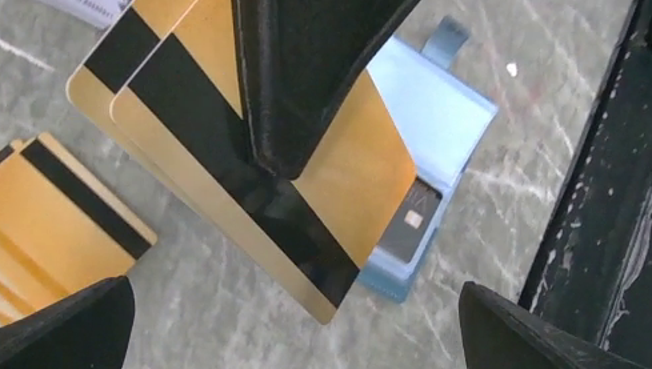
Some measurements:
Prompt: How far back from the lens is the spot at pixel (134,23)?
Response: Estimated at 9.3 centimeters.

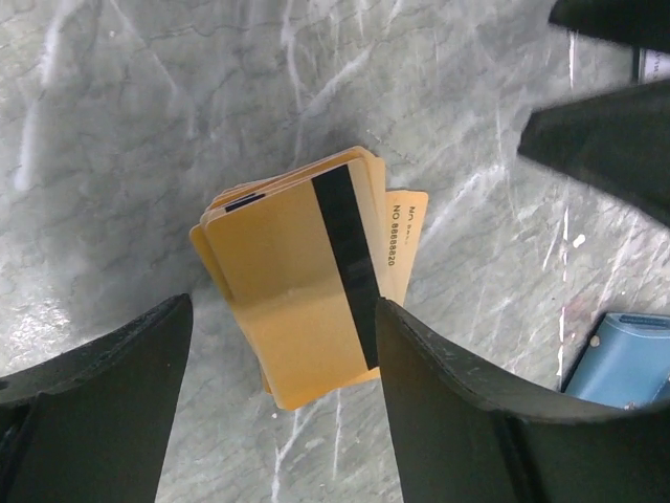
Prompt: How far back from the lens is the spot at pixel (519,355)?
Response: Estimated at 24.3 centimeters.

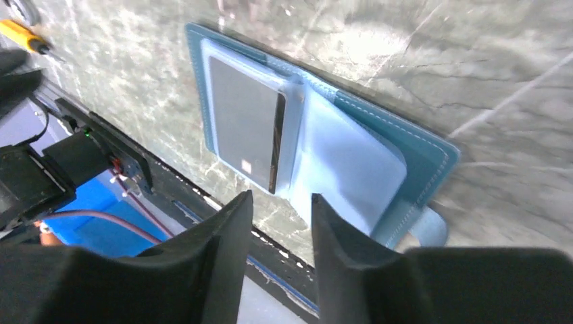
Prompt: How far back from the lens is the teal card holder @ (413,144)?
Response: Estimated at 12.6 centimeters.

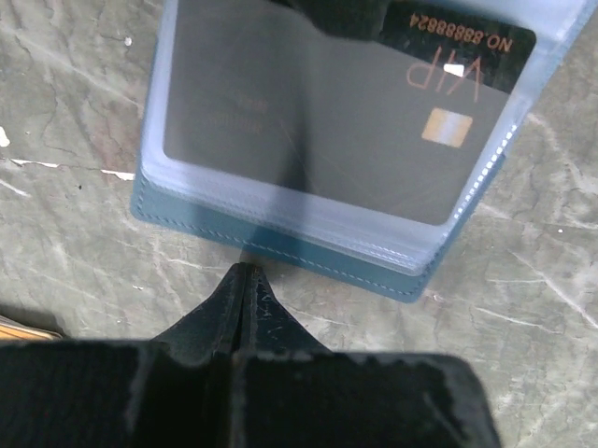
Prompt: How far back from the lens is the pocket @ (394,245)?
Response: Estimated at 13.2 centimeters.

